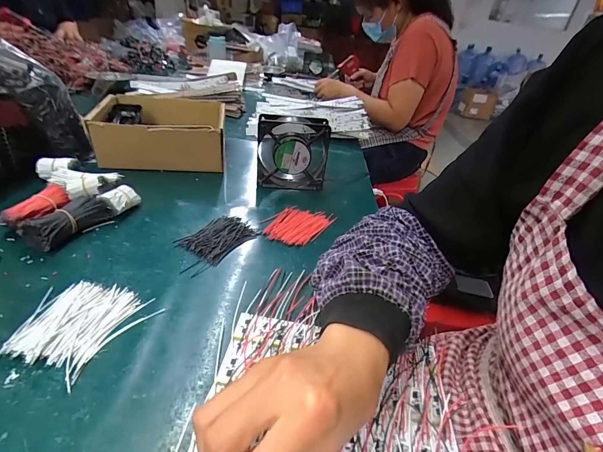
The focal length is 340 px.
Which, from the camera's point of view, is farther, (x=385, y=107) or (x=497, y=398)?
(x=385, y=107)

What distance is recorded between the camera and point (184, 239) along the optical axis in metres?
0.446

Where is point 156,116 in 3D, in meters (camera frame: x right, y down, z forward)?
(-0.296, -0.224, 0.689)

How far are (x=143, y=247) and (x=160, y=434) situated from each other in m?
0.247

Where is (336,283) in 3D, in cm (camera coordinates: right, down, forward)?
(3.0, 5.0, 29.4)

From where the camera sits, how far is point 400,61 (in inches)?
40.24

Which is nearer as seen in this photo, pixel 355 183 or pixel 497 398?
pixel 497 398

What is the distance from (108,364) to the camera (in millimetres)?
289

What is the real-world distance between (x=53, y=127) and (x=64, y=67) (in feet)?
2.209

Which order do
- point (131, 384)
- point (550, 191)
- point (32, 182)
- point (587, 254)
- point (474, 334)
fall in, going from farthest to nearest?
point (32, 182), point (474, 334), point (131, 384), point (550, 191), point (587, 254)

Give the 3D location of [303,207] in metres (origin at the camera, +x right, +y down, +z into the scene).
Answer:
(0.003, -0.034, 0.620)

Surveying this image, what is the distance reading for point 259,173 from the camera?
587 millimetres

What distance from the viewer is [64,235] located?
0.411 metres

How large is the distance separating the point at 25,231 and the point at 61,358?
191mm

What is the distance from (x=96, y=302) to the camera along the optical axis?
339 millimetres

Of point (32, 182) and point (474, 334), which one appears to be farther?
point (32, 182)

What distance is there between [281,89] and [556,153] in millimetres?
1261

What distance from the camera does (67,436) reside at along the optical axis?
0.241m

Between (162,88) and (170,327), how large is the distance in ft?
3.025

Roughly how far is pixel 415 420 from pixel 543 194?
197mm

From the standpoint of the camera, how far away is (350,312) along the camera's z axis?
0.886ft

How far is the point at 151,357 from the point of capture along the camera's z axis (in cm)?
30.0

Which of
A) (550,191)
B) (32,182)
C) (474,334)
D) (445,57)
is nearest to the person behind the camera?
(550,191)
